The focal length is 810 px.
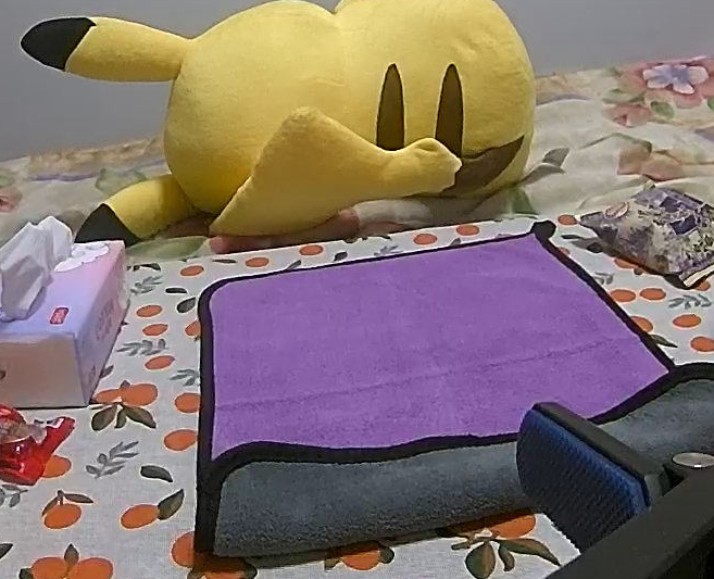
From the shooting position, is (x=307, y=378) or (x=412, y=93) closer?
(x=307, y=378)

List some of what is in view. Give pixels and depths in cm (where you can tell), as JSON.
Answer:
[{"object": "orange-patterned cloth", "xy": [148, 450], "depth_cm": 45.3}, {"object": "towel", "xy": [409, 319], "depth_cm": 57.6}, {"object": "yellow plush", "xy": [343, 113]}, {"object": "purple snack packet", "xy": [668, 227], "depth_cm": 62.0}, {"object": "tissue box", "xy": [45, 330], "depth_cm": 47.6}, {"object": "red wrapper", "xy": [28, 439], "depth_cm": 44.3}]

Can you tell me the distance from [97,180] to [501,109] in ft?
1.700

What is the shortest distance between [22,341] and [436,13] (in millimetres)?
524

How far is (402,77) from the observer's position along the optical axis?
0.770 metres

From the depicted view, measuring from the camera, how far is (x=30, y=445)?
17.37 inches

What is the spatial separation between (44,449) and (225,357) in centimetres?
14.3

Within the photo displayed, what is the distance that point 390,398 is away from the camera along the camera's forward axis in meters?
0.485

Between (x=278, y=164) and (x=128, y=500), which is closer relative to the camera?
(x=128, y=500)

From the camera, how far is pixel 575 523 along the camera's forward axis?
0.409ft

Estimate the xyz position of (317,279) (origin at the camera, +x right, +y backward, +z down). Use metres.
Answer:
(-0.031, -0.647, -0.008)

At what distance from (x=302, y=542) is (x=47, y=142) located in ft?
5.394

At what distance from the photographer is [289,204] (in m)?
0.731

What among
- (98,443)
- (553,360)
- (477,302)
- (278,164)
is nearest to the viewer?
(98,443)

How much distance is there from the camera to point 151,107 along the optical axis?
5.865 feet

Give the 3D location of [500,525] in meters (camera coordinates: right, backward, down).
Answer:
(0.071, -0.380, 0.115)

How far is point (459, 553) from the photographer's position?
0.365 m

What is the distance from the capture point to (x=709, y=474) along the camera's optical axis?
9.7cm
